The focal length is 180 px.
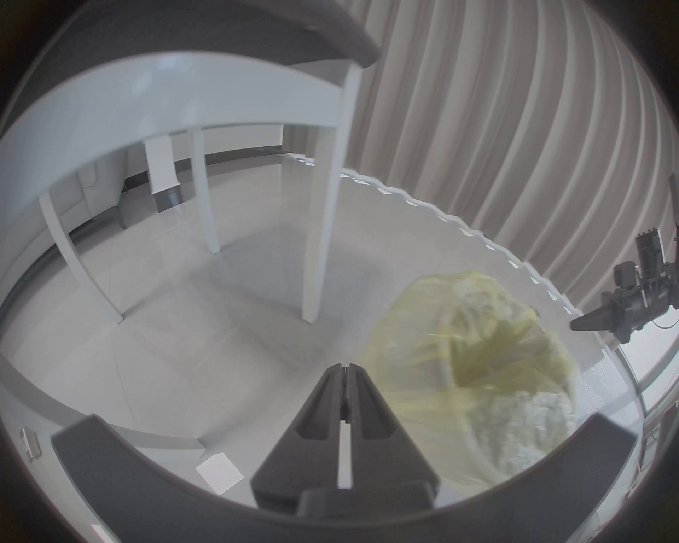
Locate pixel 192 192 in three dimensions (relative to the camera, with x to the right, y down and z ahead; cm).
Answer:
(-81.9, -45.1, 79.7)

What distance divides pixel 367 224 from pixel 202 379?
2.588ft

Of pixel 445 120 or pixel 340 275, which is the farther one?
pixel 445 120

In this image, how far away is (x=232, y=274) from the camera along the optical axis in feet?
1.526

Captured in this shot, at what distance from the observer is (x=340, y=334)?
40.5 cm

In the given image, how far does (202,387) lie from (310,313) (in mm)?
266

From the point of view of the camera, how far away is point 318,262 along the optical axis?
0.297m

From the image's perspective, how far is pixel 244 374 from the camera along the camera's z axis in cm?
29.9

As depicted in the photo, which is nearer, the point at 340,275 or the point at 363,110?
the point at 340,275

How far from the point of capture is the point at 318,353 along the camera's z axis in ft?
1.190

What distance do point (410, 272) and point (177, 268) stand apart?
0.750m

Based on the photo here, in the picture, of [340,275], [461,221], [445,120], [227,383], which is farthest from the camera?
[461,221]

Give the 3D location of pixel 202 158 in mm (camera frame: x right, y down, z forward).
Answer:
(-321, -267, 321)

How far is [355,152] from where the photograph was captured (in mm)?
1276

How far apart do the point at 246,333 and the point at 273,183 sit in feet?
3.133

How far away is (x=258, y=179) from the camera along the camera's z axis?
3.376 feet

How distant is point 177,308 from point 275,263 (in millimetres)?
293

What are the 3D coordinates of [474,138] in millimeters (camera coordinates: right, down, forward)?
(759, -757, 735)

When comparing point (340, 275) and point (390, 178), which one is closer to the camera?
point (340, 275)

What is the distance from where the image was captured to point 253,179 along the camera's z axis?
102.0cm

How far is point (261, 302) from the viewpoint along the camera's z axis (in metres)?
0.424

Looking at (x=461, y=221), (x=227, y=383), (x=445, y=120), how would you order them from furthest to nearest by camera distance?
(x=461, y=221), (x=445, y=120), (x=227, y=383)

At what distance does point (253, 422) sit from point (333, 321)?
26.9 cm
